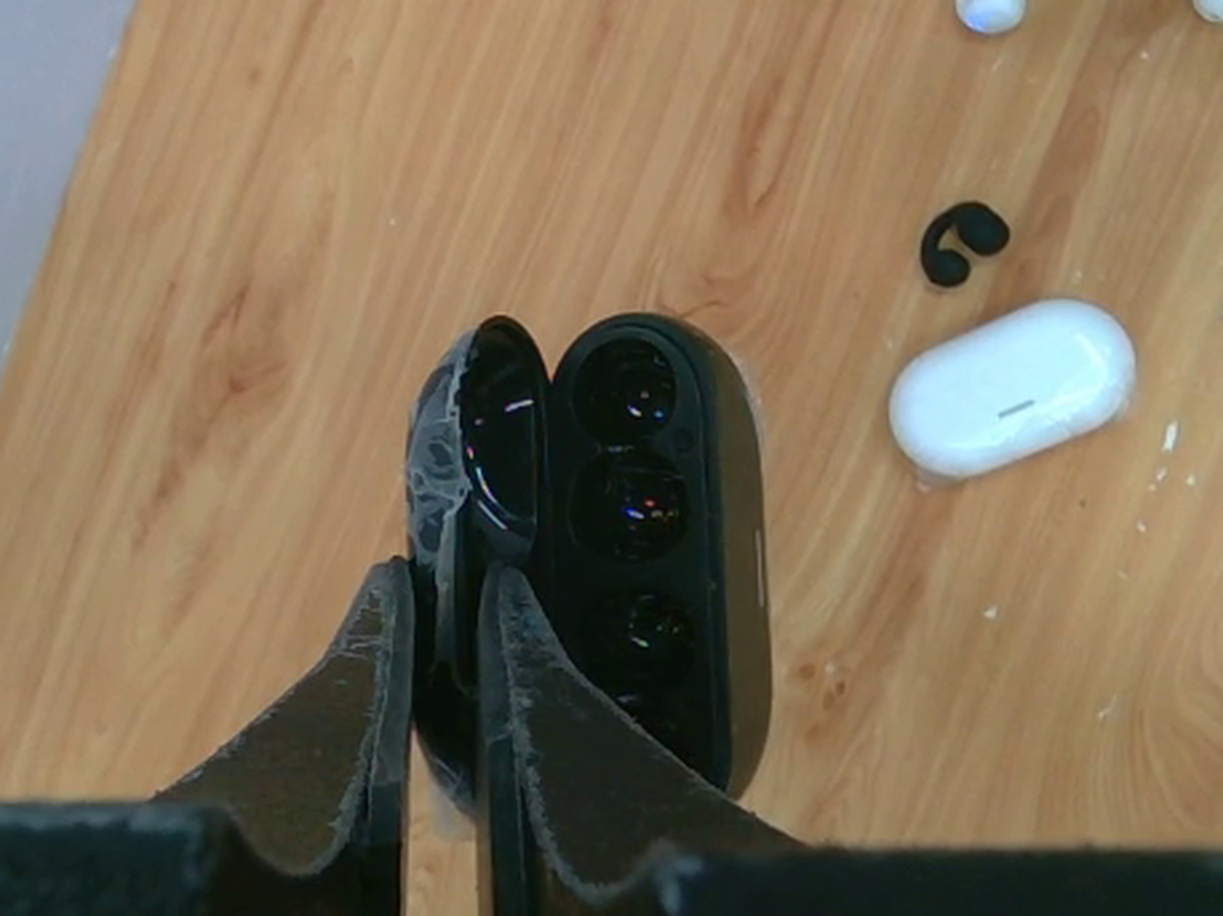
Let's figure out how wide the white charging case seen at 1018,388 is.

3.9 centimetres

